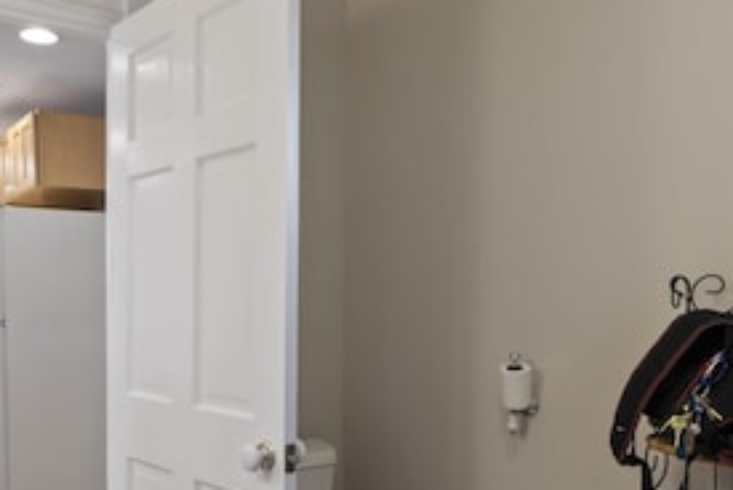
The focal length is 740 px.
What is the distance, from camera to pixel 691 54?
1.99m

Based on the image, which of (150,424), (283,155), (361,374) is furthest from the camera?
(361,374)

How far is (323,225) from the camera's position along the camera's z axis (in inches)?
109

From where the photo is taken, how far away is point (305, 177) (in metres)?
2.72

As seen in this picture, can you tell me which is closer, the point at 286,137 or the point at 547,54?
the point at 286,137

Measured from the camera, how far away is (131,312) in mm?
2028

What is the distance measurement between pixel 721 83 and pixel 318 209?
1305 millimetres

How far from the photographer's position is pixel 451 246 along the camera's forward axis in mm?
2444

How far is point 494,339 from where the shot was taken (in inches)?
90.4

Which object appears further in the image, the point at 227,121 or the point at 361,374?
the point at 361,374

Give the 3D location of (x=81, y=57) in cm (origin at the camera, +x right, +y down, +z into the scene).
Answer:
(-133, -86, 341)

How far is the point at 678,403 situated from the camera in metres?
1.53

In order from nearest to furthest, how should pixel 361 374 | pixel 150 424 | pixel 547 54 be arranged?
pixel 150 424
pixel 547 54
pixel 361 374

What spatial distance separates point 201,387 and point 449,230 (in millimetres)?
1026

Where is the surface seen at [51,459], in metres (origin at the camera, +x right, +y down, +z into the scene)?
(-1.63, 1.10, 3.53)

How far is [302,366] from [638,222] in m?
1.19

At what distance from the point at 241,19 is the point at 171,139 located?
350 millimetres

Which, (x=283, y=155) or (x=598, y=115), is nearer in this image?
(x=283, y=155)

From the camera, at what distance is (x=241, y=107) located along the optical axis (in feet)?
5.61

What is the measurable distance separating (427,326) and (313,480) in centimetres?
63

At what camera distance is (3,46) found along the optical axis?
3.25 m

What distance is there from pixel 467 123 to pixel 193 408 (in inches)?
49.2

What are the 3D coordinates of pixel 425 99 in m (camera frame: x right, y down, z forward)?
(0.17, -0.46, 2.57)
